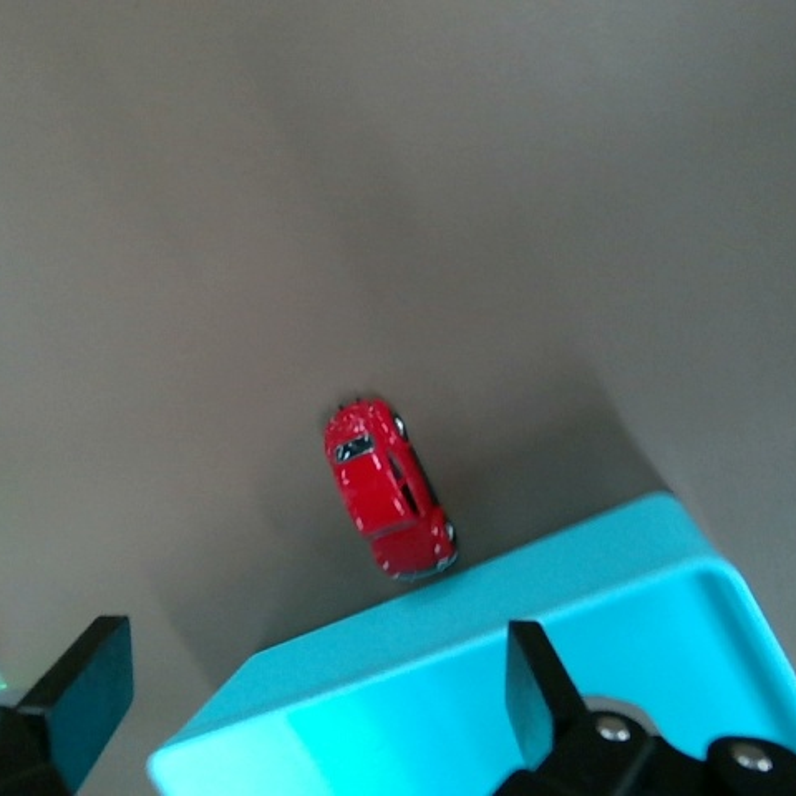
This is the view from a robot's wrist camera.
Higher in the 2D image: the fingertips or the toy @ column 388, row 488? In the 2D image, the toy @ column 388, row 488 appears higher than the fingertips.
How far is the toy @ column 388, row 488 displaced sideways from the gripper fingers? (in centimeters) About 2cm right, I think.
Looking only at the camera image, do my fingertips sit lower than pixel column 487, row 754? No.
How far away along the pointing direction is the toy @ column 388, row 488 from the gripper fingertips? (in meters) Around 0.16m to go.
